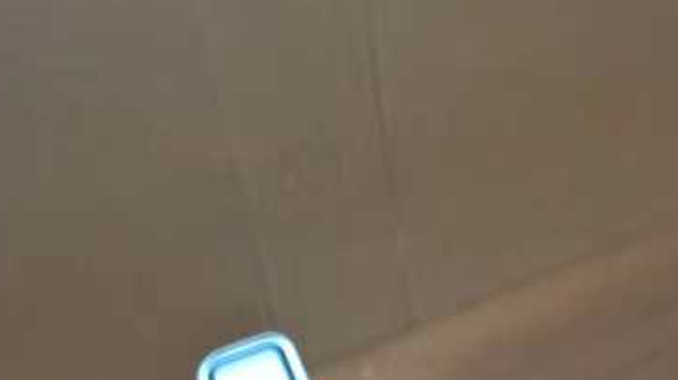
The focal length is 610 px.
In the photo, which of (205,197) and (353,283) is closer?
(205,197)

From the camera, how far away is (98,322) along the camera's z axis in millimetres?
544

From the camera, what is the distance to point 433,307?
670 millimetres

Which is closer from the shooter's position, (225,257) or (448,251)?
(225,257)

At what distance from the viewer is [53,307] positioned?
52.5 cm

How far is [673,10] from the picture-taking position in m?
0.647

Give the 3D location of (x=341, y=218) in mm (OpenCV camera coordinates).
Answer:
(3, 28, 588)

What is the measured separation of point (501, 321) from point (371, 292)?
0.143 metres

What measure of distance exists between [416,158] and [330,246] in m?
0.120

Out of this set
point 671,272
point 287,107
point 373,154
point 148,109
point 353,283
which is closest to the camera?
point 148,109

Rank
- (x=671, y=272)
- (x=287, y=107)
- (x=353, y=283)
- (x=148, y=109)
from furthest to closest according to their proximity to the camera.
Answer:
(x=671, y=272) → (x=353, y=283) → (x=287, y=107) → (x=148, y=109)

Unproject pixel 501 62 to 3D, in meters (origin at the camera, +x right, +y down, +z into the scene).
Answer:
(0.155, -0.121, 0.592)

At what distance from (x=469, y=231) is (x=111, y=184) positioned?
36.2 centimetres

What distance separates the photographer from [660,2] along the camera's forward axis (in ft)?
2.088

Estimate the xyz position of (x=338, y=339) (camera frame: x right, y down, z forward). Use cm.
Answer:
(-0.1, 16.0, 63.9)

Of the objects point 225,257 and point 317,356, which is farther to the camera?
point 317,356

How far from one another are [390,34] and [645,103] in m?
0.328

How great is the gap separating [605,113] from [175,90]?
1.483 ft

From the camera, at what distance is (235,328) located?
0.591m

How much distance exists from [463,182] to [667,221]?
0.312m

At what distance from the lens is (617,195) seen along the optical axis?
0.713 m

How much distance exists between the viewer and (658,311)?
2.002 feet

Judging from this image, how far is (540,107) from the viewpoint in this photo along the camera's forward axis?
62.8cm
